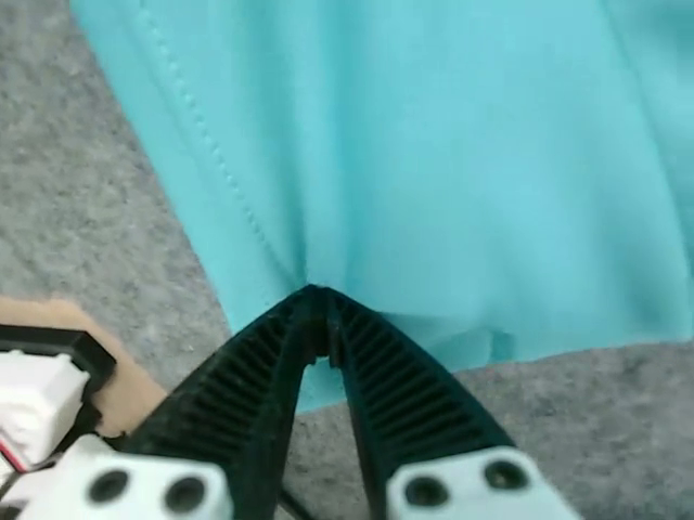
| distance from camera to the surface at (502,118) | 0.092 m. |
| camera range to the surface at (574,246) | 0.101 m. |
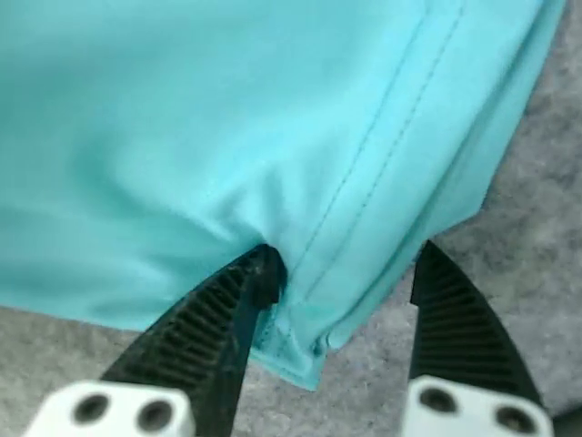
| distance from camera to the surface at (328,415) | 0.158 m. |
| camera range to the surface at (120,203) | 0.123 m. |
